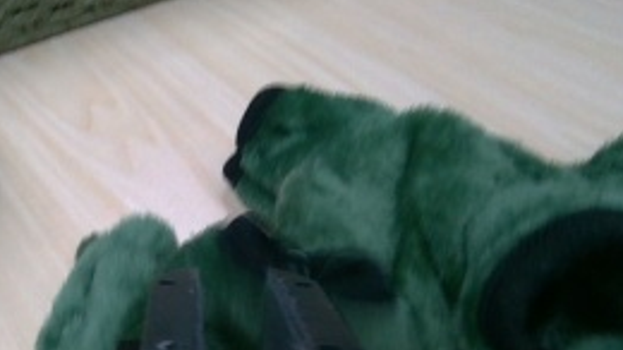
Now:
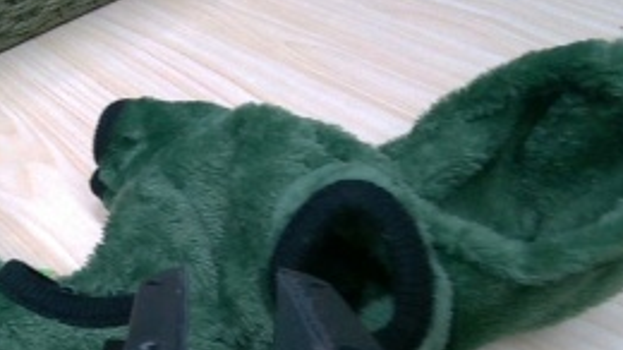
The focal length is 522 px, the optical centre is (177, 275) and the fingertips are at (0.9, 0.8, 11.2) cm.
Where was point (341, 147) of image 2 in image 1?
[532, 165]
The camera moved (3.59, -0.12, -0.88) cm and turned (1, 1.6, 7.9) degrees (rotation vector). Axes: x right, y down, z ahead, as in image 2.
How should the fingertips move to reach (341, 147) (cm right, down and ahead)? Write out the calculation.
Match in image 1: (532, 165)
Lens distortion: small
Corrected for the turn = (532, 165) rotated by (-1, -1.6, -7.9) degrees = (492, 131)
Disparity in x = 492 - 341 = 151 px
Pixels from centre = 492 - 177 = 315 px
Depth = (focal length * move right - pixels from centre * move ahead) / disparity = (522 * 3.59 - 315 * (-0.88)) / 151 = (1873.98 - (-277.2)) / 151 = 2151.18 / 151 = 14.2 cm
Right of the camera = (x - centre x) * depth / focal length = (341 - 177) * 14.2 / 522 = 4.5 cm
Down from the camera = (y - centre y) * depth / focal length = (147 - 275) * 14.2 / 522 = -3.5 cm
From the fingertips = (right, down, depth) - fingertips = (4.5, -3.5, 14.2) - (0.9, 0.8, 11.2) = (3.6, -4.3, 3.0) cm
If I closed now, would that point be between the fingertips? no
